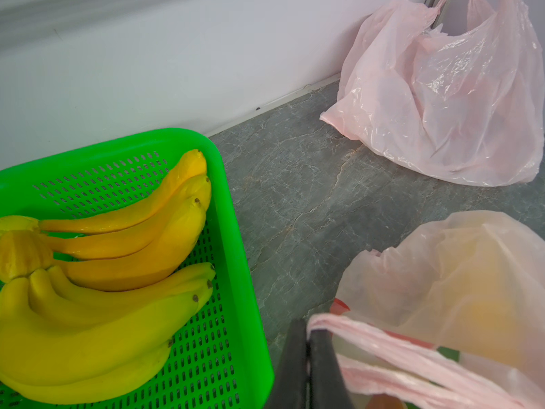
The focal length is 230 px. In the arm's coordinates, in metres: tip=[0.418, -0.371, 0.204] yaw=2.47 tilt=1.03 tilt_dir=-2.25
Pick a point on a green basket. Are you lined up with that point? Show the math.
Green basket: at (227, 227)
Spot straight below the gripper: (300, 346)
Offset right in the image ≈ -0.066 m
Offset up in the image ≈ 0.084 m
Image right, in the arm's axes = (cos(yaw), sin(yaw)) = (cos(2.47), sin(2.47)) = (-0.783, 0.622)
Image up, in the arm's axes = (-sin(yaw), cos(yaw)) = (-0.622, -0.783)
Move = offset right * image right + offset up * image up = -0.066 * (-0.783, 0.622) + 0.084 * (-0.622, -0.783) = (-0.001, -0.107) m
New position = tip + move = (0.418, -0.371) + (-0.001, -0.107) = (0.417, -0.478) m
Length of the move = sqrt((-0.001)^2 + (-0.107)^2) = 0.107 m
Lined up (within 0.02 m)? 0.107 >= 0.02, so no
